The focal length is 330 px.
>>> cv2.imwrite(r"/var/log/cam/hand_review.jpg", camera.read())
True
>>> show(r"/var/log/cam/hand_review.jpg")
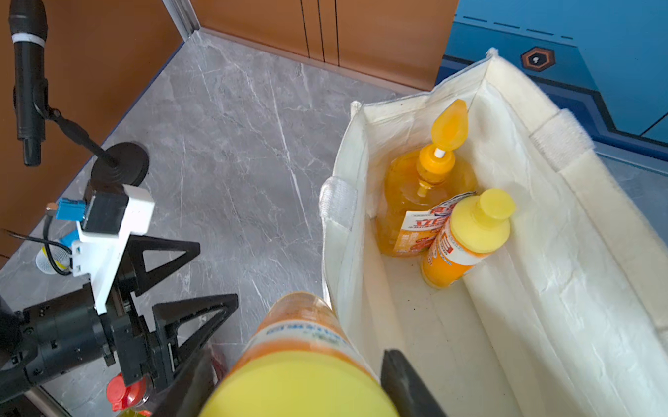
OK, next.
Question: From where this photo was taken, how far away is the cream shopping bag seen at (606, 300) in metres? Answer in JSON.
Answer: {"value_m": 0.274}

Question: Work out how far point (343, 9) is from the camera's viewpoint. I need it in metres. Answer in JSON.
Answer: {"value_m": 0.596}

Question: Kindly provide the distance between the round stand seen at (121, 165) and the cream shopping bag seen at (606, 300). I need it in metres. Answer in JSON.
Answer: {"value_m": 0.723}

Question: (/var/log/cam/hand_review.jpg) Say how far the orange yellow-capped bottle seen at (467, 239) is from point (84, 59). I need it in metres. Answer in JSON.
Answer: {"value_m": 0.736}

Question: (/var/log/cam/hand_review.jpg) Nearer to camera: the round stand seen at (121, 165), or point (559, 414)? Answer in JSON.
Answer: {"value": "point (559, 414)"}

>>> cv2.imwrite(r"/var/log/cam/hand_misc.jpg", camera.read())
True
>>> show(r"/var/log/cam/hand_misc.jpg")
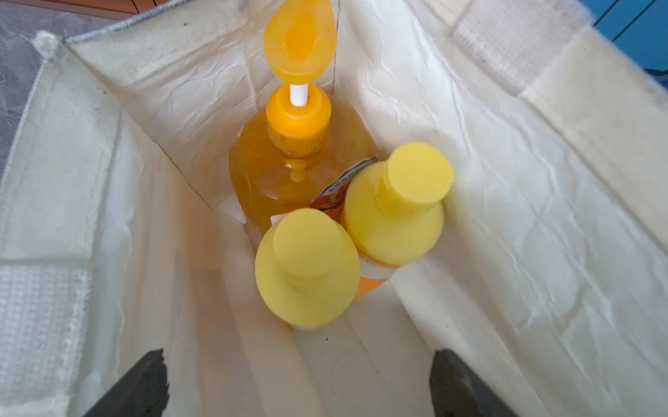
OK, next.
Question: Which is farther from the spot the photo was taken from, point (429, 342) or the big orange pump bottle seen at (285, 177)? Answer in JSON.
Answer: {"value": "point (429, 342)"}

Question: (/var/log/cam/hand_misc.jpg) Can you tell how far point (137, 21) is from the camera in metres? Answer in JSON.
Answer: {"value_m": 0.115}

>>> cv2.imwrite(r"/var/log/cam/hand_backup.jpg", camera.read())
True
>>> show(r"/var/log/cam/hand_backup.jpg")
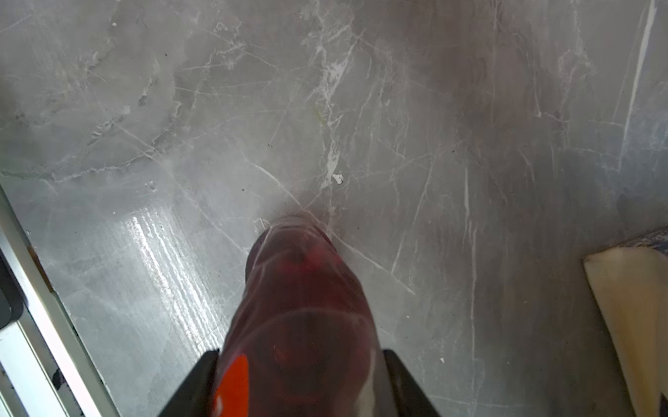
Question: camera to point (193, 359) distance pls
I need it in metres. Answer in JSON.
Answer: {"value_m": 0.221}

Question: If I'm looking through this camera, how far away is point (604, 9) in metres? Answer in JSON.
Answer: {"value_m": 0.263}

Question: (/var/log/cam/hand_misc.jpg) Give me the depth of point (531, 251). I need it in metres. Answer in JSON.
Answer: {"value_m": 0.154}

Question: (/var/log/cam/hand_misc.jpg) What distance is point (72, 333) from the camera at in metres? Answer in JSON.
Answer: {"value_m": 0.108}

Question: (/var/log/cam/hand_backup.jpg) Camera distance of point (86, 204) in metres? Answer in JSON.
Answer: {"value_m": 0.206}

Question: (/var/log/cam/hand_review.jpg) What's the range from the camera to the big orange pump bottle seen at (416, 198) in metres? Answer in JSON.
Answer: {"value_m": 0.375}

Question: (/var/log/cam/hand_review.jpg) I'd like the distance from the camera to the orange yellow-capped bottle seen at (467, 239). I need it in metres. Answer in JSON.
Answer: {"value_m": 0.344}

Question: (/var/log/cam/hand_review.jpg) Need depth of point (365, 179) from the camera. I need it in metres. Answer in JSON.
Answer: {"value_m": 0.334}

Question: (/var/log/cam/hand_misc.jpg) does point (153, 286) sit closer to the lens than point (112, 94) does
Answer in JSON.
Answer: {"value": false}

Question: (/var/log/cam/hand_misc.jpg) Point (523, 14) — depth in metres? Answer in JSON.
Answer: {"value_m": 0.130}

